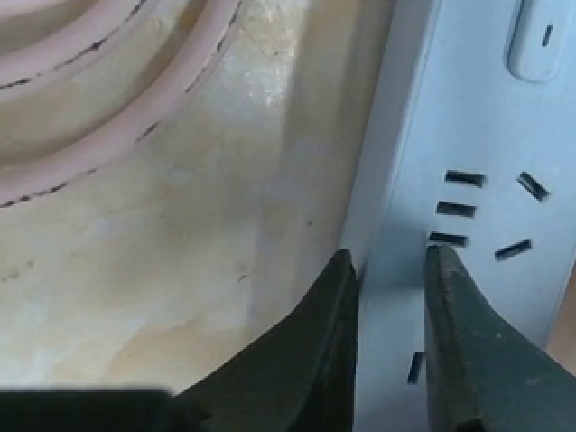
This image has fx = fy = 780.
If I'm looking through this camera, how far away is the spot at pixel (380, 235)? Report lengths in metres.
0.145 metres.
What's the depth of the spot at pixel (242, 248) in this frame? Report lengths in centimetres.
16.6 centimetres.
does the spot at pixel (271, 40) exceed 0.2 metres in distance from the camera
Nope.
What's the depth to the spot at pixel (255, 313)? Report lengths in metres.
0.174 metres.
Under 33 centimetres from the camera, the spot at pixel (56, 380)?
Yep.
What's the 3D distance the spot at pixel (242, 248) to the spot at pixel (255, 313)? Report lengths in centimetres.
1.7 centimetres.
